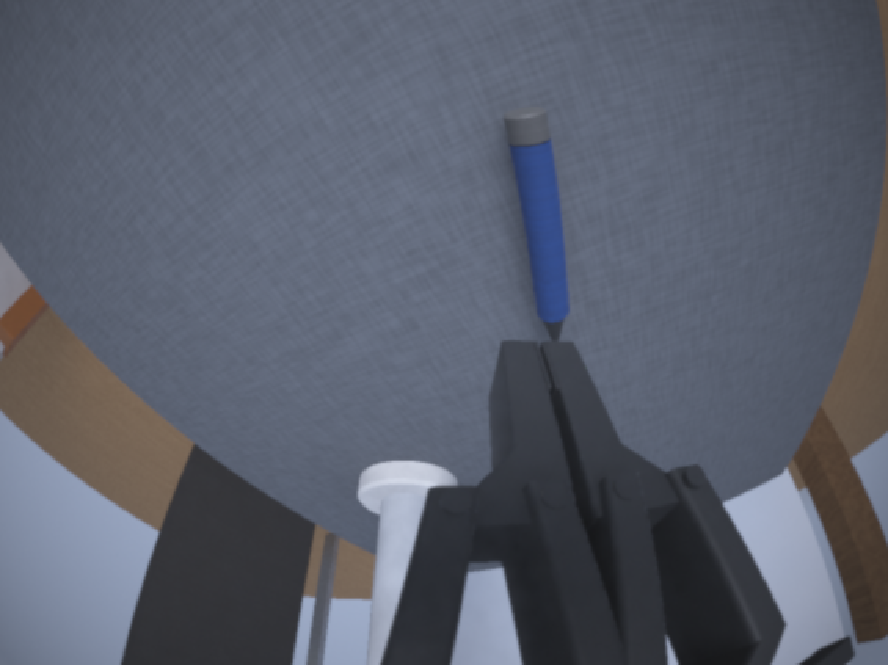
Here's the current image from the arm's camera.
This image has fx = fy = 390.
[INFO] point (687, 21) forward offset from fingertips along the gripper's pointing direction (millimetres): 97
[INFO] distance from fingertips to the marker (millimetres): 87
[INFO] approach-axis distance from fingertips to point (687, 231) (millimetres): 99
